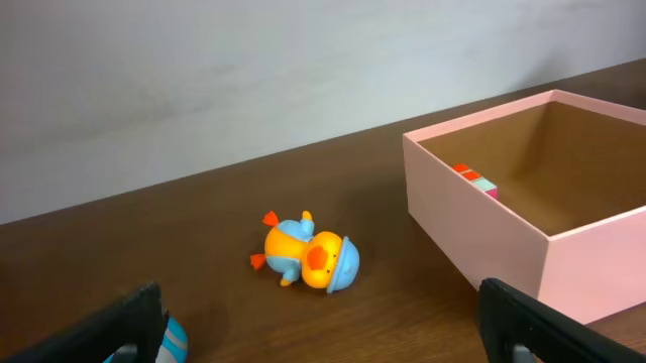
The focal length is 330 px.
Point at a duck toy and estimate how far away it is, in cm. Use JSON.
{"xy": [317, 257], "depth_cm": 29.1}
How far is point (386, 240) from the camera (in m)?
0.36
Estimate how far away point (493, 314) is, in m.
0.09
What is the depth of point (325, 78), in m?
0.58
